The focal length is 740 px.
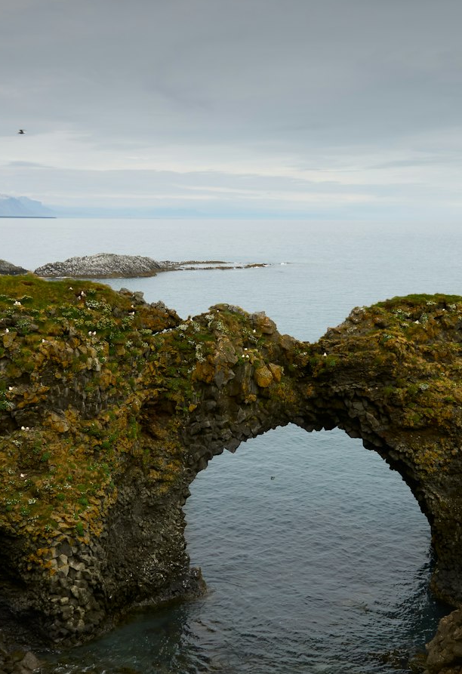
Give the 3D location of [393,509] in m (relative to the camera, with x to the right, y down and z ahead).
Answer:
(10.62, 11.23, 47.21)

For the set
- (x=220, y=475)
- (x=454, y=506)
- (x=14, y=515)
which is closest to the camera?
(x=14, y=515)

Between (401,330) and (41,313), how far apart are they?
59.5 feet

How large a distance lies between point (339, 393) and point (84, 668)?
17.8 m

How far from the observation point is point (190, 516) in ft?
151

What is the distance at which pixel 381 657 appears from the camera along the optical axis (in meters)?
30.4

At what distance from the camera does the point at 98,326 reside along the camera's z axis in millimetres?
34196

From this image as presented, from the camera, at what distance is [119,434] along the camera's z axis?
1331 inches

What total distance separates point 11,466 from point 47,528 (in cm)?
319

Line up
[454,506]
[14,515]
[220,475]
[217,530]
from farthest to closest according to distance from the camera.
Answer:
[220,475], [217,530], [454,506], [14,515]

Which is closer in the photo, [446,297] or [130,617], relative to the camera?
[130,617]

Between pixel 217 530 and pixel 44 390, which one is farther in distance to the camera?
pixel 217 530

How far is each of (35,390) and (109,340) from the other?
14.3 ft

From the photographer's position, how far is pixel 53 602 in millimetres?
29514

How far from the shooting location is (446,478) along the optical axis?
36.3 metres

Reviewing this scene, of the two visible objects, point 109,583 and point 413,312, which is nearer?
point 109,583

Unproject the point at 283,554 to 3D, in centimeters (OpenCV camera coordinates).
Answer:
(293, 1214, 4029)

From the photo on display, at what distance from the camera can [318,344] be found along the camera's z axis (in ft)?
126

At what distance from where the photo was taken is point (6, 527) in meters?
29.7

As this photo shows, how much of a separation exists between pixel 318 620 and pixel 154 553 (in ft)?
27.4

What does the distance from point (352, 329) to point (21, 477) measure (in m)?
18.4

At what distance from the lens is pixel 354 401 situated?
1478 inches

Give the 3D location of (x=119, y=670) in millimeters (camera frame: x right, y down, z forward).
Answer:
(-4448, 13274, 28427)
